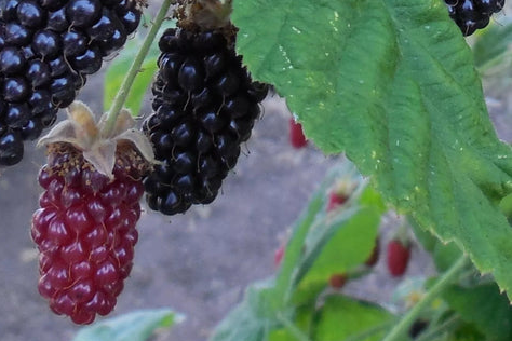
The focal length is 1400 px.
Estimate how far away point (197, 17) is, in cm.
24.9
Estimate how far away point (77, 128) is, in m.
0.261
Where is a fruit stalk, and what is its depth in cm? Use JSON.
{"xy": [134, 69], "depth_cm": 25.8}
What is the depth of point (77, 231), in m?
0.262
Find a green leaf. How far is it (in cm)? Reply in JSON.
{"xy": [123, 330], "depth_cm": 53.5}
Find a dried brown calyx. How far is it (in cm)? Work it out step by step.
Position in the image: (97, 146)
Edge pixels: (42, 137), (152, 150)
Size in pixels = sqrt((152 - 42)**2 + (150 - 137)**2) = 111 px
Real size ~ 2.1 cm
Depth = focal length * real size / size in pixels = 1400 * 2.1 / 111 = 26.5 cm
